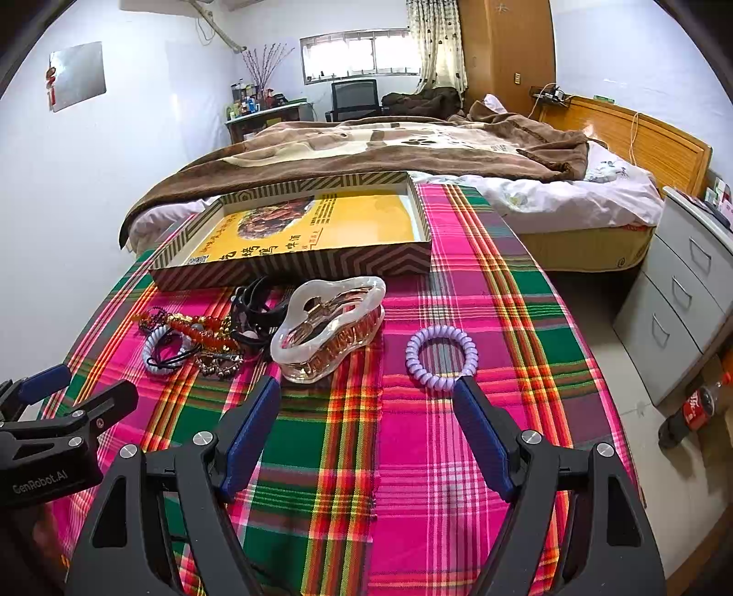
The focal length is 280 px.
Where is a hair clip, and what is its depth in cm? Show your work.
Position in the image: (342, 317)
Opposite edges: (274, 361), (381, 278)
Size in pixels = √((381 - 274)² + (361 - 278)²) = 135 px
True size ≈ 9.1 cm
Depth = focal length × true size / size in pixels = 280 × 9.1 / 135 = 18.9 cm
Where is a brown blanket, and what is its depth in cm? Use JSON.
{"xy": [484, 143], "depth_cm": 103.9}
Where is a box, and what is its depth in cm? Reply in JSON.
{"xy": [174, 270], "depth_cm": 26.0}
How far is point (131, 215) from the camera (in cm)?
64.1
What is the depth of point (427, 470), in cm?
13.4
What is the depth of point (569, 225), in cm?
58.6
